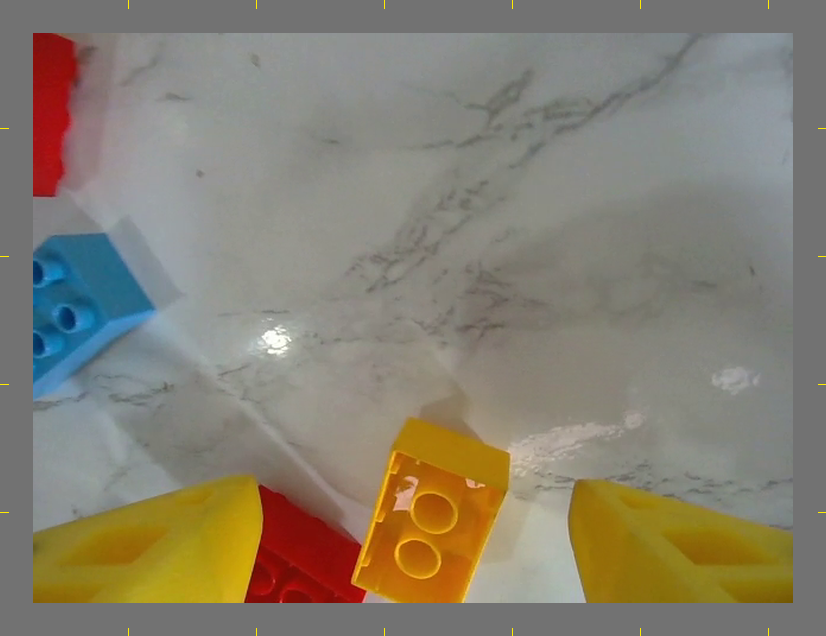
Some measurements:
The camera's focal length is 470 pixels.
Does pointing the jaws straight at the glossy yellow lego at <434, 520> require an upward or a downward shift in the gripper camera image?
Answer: Should be down.
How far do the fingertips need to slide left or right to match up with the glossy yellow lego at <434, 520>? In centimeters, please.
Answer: Something like 0.5 cm right.
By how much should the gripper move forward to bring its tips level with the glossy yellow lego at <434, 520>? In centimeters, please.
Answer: 2.3 cm from the fingertips.
